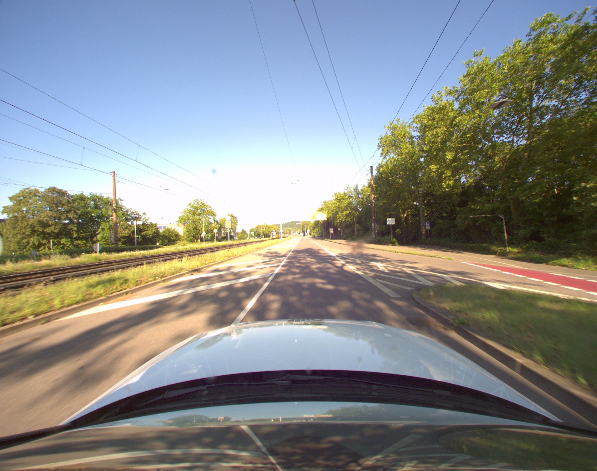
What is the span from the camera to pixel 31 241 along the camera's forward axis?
119 ft

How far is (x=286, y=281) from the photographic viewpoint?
7.44 meters

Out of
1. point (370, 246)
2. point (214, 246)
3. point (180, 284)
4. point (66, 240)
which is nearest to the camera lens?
point (180, 284)

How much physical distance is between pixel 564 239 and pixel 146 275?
2110 cm

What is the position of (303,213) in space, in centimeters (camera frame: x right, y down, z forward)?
(18, -524, 5788)

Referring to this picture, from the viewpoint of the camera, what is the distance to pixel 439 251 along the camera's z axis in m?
17.8

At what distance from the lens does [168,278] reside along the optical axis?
25.1ft

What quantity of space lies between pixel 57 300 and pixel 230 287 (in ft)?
11.7

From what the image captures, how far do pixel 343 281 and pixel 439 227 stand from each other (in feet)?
79.8

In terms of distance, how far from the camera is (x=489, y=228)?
18.0 metres

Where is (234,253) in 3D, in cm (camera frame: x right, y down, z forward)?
(-490, 136, 1610)

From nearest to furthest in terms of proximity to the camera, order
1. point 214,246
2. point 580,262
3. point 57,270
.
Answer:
point 580,262 < point 57,270 < point 214,246

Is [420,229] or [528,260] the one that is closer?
[528,260]

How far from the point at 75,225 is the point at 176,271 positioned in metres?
48.2

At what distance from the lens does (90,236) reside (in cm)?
4744

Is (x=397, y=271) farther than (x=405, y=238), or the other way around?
(x=405, y=238)

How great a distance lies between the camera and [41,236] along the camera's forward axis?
37299 millimetres

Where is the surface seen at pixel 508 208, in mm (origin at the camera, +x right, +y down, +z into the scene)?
(16132, -1953, 17505)

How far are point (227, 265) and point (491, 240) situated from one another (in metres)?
20.5

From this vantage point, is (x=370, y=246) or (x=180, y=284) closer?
(x=180, y=284)

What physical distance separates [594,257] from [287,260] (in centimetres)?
1538

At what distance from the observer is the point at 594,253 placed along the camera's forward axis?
11.8 m

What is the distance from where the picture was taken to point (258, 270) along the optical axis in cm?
988
